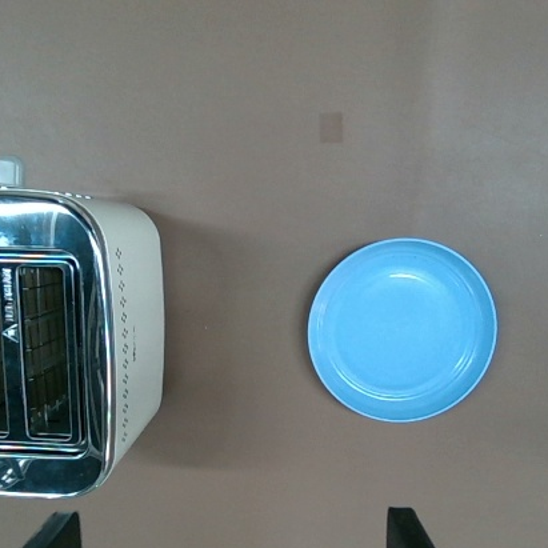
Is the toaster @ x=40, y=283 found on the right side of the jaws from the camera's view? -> No
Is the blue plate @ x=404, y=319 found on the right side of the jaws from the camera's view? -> Yes
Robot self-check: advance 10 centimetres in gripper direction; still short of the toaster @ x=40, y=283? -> Yes
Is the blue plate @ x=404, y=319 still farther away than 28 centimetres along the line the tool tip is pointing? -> Yes
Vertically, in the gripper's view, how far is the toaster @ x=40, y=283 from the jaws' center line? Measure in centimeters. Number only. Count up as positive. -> 7.4
